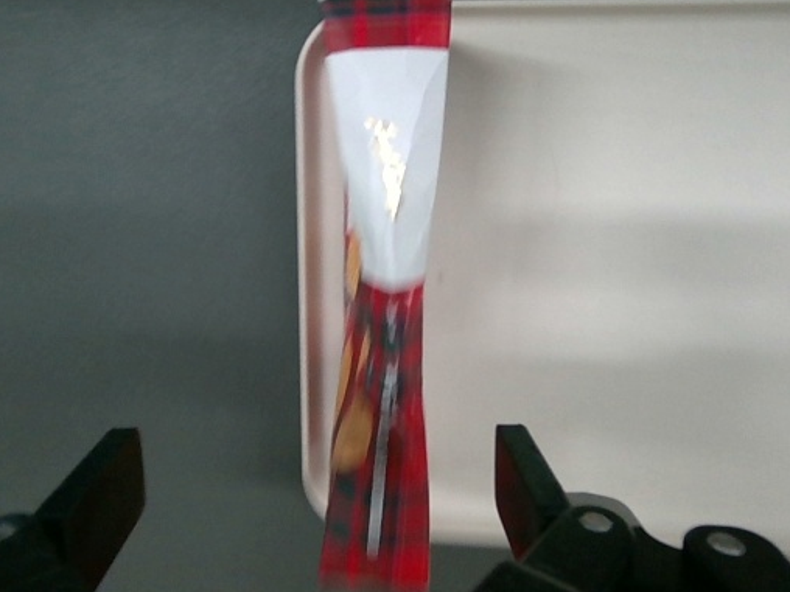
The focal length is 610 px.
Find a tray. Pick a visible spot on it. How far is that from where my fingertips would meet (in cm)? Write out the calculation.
Where the fingertips would meet: pixel (314, 432), depth: about 16.3 cm
Tray: pixel (639, 300), depth: about 29.6 cm
Ahead = object depth - fingertip depth = 29.6 - 16.3 = 13.3 cm
Right of the fingertips: about 15.0 cm
Down from the fingertips: about -2.2 cm
Distance = sqrt(ahead^2 + right^2 + down^2) = sqrt(13.3^2 + 15.0^2 + (-2.2)^2) = 20.2 cm
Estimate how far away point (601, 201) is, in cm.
29.0
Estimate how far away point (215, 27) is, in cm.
29.8
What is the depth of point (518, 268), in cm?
29.9
